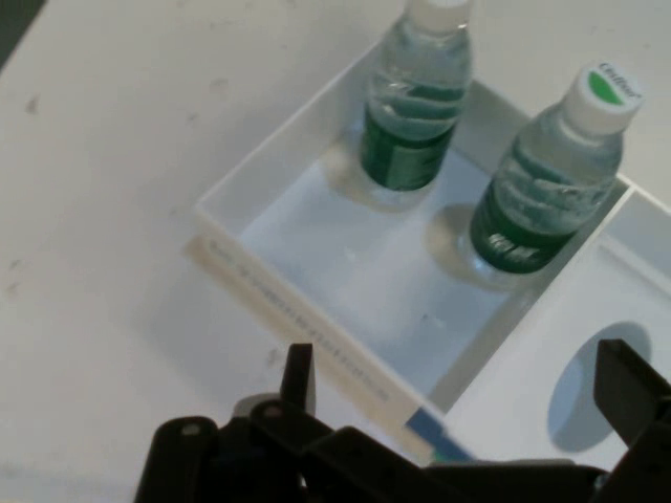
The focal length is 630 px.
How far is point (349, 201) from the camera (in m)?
0.48
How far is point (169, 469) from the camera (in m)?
0.11
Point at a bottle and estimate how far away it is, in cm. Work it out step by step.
Position in the image: (556, 175)
Edges: (516, 138), (600, 205)
Span in pixels = sqrt((600 - 516)^2 + (205 - 138)^2) = 107 px
Actual span: about 5.8 cm
Depth = focal length * actual span / span in pixels = 630 * 5.8 / 107 = 34.1 cm
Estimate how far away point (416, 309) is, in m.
0.45
